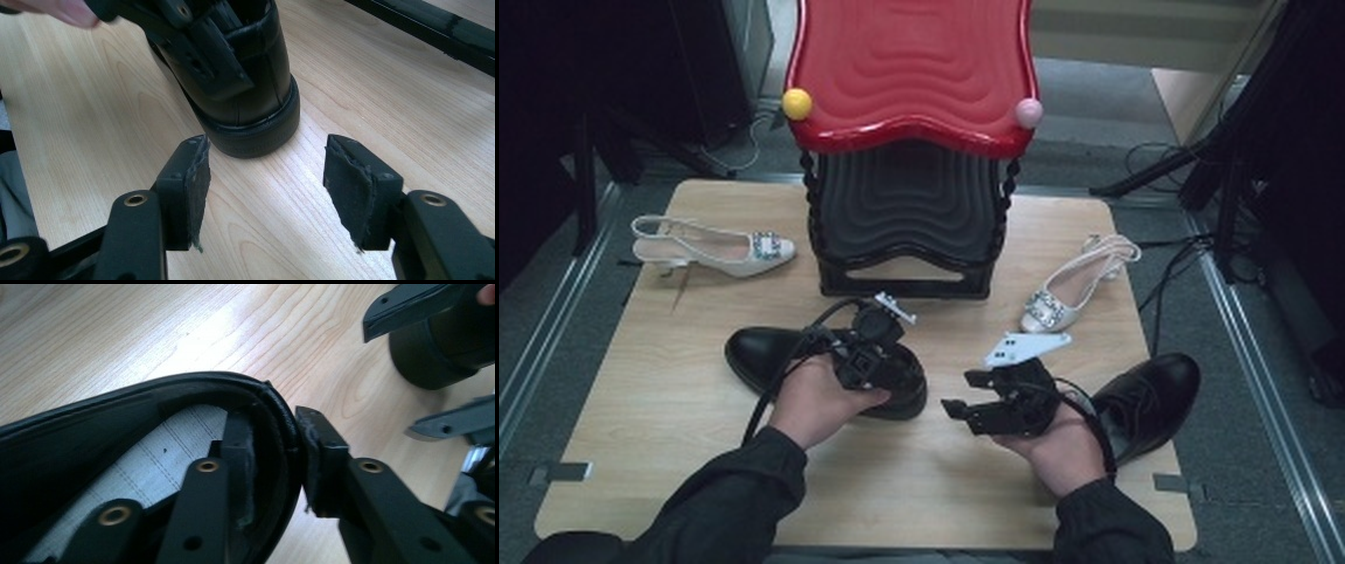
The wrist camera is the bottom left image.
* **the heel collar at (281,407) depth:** 100 millimetres
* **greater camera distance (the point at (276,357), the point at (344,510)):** The point at (276,357)
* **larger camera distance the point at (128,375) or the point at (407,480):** The point at (407,480)
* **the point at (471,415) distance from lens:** 94 millimetres
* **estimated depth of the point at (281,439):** 93 millimetres
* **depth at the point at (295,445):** 91 millimetres
